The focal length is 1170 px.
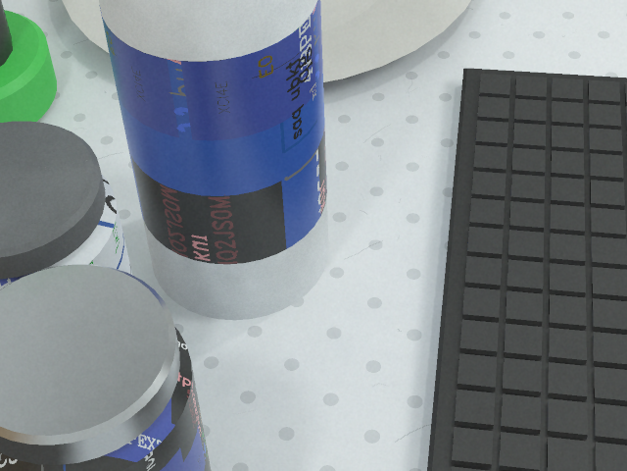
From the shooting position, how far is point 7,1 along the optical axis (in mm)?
730

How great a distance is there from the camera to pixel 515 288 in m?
0.540

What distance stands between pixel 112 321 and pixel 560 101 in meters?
0.336

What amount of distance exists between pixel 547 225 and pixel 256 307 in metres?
0.145

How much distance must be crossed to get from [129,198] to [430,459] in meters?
0.221

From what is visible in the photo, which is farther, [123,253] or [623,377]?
[623,377]

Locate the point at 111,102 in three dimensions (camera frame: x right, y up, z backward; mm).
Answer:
(-114, 75, -661)

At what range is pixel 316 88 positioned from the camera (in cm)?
48.6

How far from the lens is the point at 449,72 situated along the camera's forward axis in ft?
2.193

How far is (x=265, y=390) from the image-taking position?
524 millimetres

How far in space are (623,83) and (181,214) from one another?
0.268 meters

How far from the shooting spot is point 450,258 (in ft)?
1.822

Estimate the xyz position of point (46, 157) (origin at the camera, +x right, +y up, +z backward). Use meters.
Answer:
(-0.098, 0.029, -0.429)

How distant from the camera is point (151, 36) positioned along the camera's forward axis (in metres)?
0.434

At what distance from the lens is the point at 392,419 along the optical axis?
0.512m
